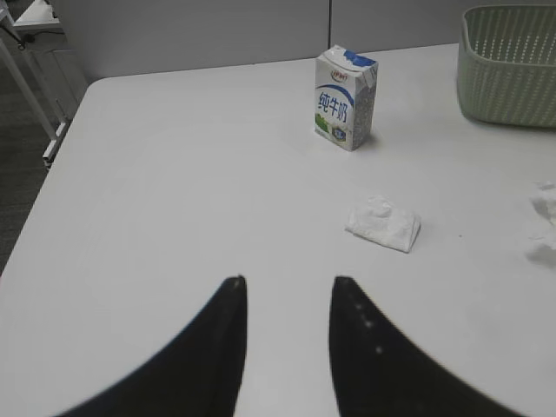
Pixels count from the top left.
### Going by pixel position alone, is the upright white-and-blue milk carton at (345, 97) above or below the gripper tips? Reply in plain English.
In the photo, the upright white-and-blue milk carton at (345, 97) is above the gripper tips.

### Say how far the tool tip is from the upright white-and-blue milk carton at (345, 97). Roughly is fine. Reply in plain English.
Around 0.38 metres to the upright white-and-blue milk carton.

